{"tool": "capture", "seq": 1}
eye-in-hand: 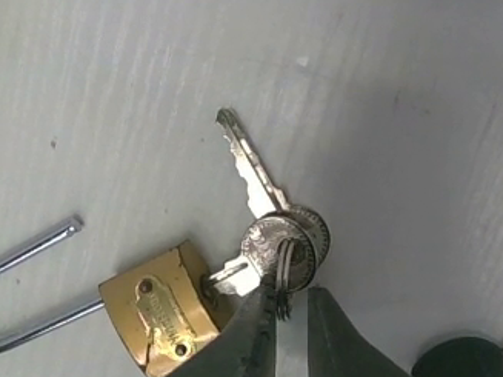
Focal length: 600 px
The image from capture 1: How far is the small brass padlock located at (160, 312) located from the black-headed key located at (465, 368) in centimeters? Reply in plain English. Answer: About 7.6 centimetres.
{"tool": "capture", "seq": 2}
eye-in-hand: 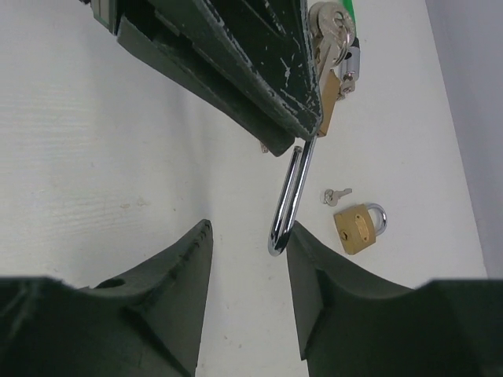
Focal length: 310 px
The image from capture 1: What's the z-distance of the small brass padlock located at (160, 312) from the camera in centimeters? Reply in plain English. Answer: Roughly 14.9 centimetres from the viewpoint.
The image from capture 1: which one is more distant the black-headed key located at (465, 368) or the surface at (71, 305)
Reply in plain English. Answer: That's the surface at (71, 305).
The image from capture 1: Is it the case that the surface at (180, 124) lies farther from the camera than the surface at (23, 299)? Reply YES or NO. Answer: NO.
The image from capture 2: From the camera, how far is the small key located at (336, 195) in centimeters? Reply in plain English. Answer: Close to 35.3 centimetres.
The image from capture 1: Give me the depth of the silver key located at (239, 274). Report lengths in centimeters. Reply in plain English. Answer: 14.8 centimetres, roughly.
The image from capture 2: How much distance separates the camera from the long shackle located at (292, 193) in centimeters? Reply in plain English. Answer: About 13.1 centimetres from the camera.
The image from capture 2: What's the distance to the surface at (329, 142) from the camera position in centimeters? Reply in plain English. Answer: Looks like 36.2 centimetres.
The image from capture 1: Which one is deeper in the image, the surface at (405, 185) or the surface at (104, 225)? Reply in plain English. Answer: The farther one is the surface at (104, 225).
